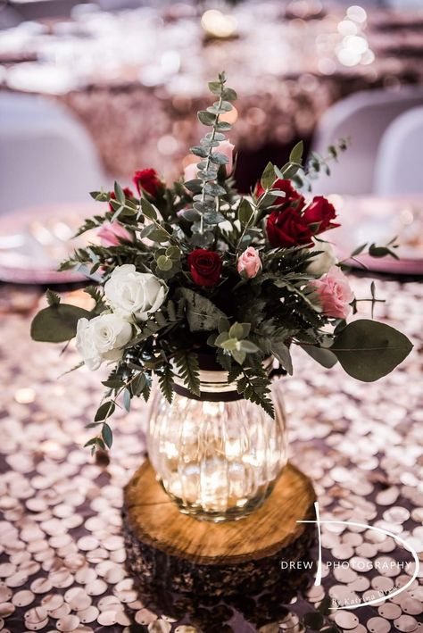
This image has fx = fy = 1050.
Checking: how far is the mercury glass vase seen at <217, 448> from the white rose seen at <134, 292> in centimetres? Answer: 18.9 centimeters or so.
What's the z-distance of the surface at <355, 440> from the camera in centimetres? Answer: Roughly 115.0 centimeters from the viewpoint.
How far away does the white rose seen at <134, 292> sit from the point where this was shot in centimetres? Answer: Roughly 87.9 centimeters.
